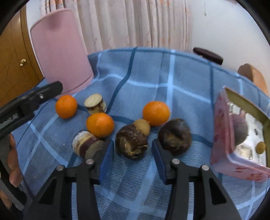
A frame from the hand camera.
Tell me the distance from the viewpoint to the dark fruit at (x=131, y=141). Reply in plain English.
The estimated depth of the dark fruit at (x=131, y=141) from the camera is 10.1 cm.
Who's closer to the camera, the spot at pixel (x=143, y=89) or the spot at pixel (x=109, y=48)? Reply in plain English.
Comparing how far the spot at pixel (x=143, y=89) and the spot at pixel (x=109, y=48) are from the camera, the nearer is the spot at pixel (x=143, y=89).
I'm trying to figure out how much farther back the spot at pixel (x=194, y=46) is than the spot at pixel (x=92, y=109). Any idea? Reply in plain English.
Seen from the camera, the spot at pixel (x=194, y=46) lies further off than the spot at pixel (x=92, y=109) by about 146.5 cm.
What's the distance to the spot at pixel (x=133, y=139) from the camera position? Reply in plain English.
The estimated depth of the spot at pixel (x=133, y=139) from the camera is 10.1 cm.
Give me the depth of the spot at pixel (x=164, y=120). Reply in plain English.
Measured from the camera, the spot at pixel (x=164, y=120) is 13.7 cm away.
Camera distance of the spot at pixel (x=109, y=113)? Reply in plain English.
Seen from the camera, the spot at pixel (x=109, y=113) lies at a depth of 17.4 cm.
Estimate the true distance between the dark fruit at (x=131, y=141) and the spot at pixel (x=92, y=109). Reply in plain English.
Measured point to point, the dark fruit at (x=131, y=141) and the spot at pixel (x=92, y=109) are 8.8 cm apart.
